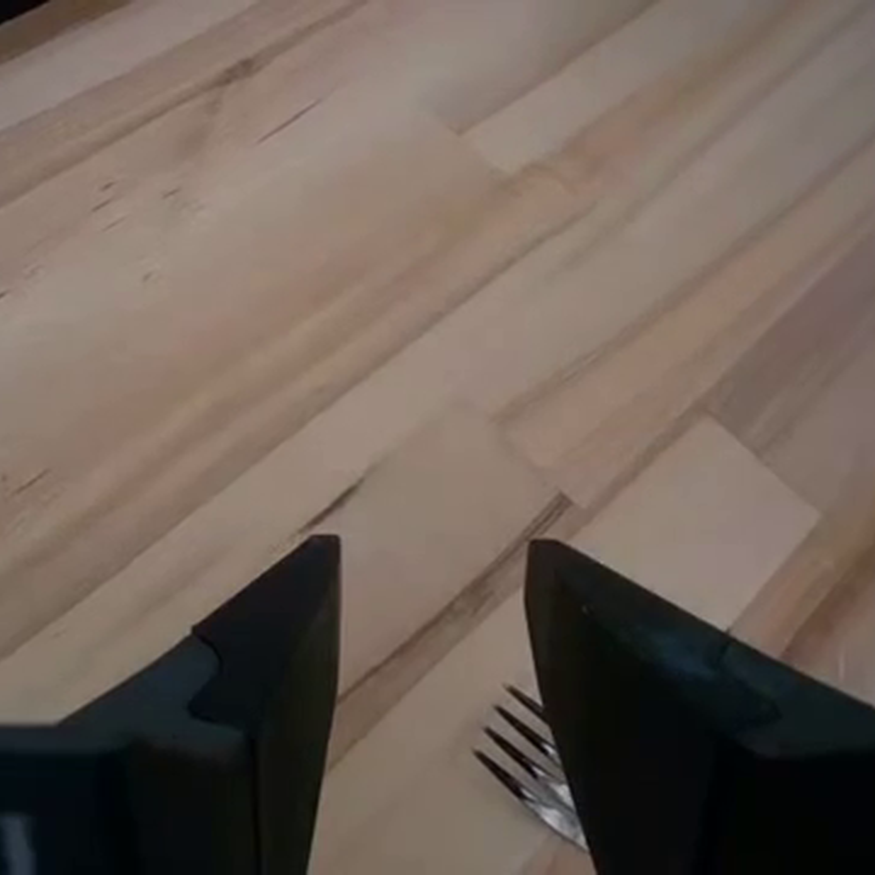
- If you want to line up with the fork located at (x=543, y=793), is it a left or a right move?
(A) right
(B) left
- A
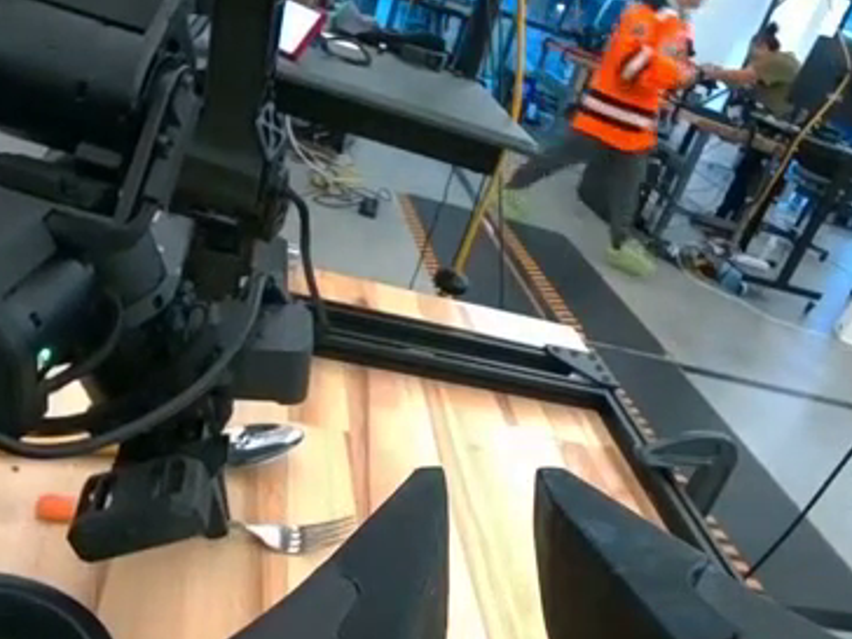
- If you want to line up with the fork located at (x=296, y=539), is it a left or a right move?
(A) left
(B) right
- A
